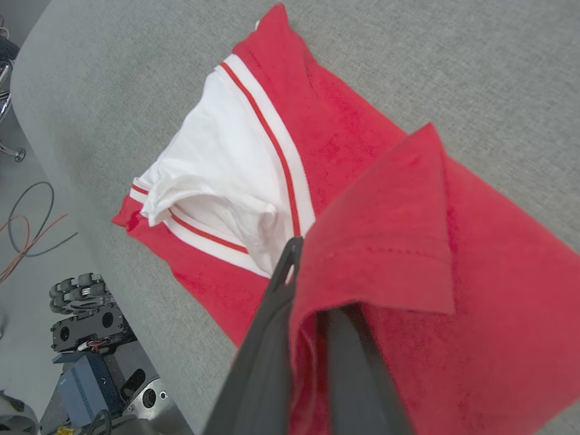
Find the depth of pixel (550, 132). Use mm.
151
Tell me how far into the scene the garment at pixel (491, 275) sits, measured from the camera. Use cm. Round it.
14
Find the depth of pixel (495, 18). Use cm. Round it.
17
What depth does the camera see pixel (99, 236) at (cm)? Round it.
29
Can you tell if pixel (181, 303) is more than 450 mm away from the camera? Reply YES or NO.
NO
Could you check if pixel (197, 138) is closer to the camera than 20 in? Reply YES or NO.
YES
